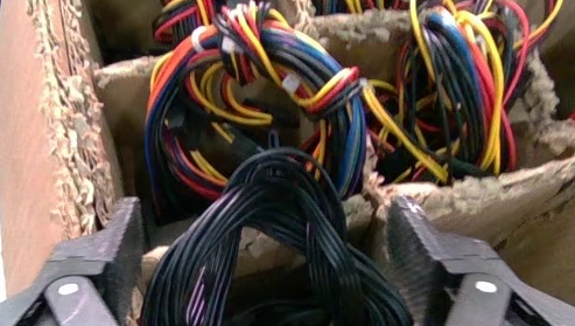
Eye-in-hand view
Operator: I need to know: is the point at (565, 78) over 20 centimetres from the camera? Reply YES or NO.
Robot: YES.
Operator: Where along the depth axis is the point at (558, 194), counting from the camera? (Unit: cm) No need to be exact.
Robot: It's about 22 centimetres away.
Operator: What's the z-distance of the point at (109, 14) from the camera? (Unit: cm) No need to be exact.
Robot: Looks like 25 centimetres.
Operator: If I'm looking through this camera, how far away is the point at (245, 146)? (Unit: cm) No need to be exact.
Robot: Close to 22 centimetres.
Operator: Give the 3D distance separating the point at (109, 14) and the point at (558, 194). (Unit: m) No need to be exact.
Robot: About 0.22 metres.
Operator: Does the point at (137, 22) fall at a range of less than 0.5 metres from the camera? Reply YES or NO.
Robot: YES.
